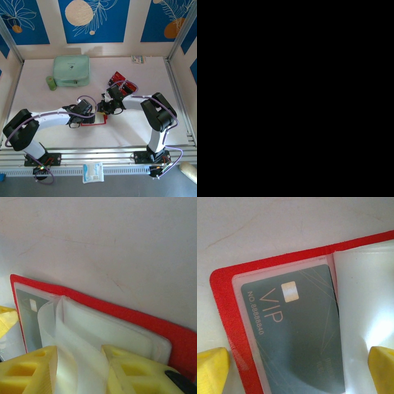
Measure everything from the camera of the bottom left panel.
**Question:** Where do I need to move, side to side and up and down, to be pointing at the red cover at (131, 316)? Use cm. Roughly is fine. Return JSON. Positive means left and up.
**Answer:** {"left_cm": -3, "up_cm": 3}

